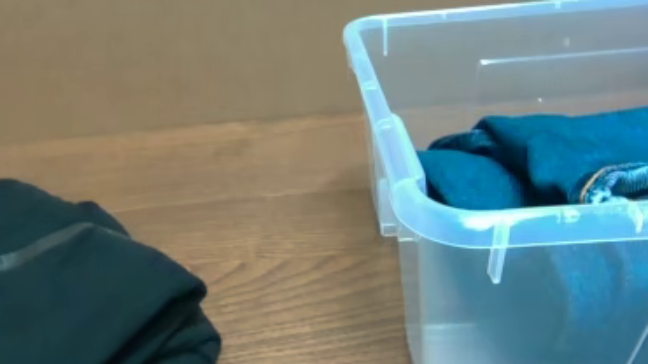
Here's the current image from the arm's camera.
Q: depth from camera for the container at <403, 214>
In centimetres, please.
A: It's about 20.5 cm away.
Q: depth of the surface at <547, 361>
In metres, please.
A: I'd estimate 0.238 m.
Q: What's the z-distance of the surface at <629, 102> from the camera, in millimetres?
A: The camera is 455 mm from the surface at <629, 102>.
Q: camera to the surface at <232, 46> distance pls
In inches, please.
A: It's 23.1 in away.
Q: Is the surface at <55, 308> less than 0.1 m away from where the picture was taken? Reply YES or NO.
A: NO
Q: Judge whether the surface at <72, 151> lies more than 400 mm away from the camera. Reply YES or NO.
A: YES
